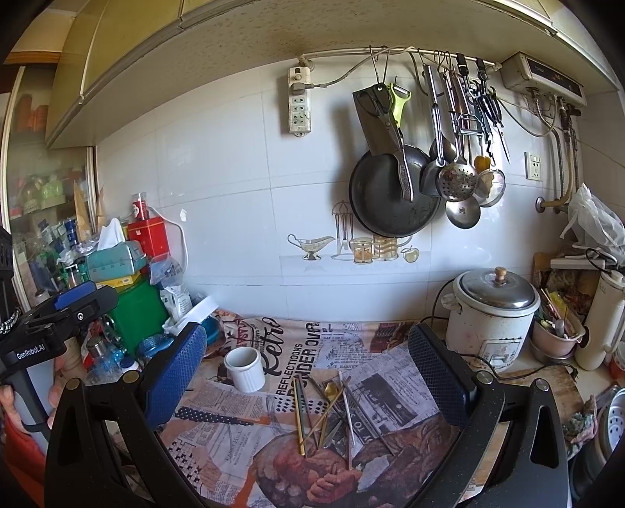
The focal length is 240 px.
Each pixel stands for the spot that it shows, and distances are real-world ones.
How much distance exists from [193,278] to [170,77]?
0.668 meters

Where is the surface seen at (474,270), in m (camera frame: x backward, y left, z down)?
(-0.535, -0.455, 0.035)

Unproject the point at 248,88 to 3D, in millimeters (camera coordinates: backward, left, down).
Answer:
(-556, 165, -490)

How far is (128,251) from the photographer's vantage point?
1.954 feet

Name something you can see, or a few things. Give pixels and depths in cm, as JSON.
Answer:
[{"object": "black pan", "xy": [393, 195], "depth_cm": 51.6}, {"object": "white rice cooker", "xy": [490, 317], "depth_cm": 39.4}]

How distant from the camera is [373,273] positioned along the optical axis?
66.3cm

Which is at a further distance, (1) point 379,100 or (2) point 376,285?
(2) point 376,285

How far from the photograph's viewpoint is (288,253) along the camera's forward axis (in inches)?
27.35

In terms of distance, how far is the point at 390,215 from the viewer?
1.771ft

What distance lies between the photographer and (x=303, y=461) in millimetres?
335

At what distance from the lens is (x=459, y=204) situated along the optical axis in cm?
49.7

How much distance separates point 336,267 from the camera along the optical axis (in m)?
0.680

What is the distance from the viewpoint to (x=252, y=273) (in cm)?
74.0

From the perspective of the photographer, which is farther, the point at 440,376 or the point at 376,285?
the point at 376,285

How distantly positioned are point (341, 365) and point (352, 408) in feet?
0.509

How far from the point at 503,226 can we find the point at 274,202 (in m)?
0.692

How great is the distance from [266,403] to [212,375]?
19.6 cm

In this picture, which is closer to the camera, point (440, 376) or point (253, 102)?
point (440, 376)
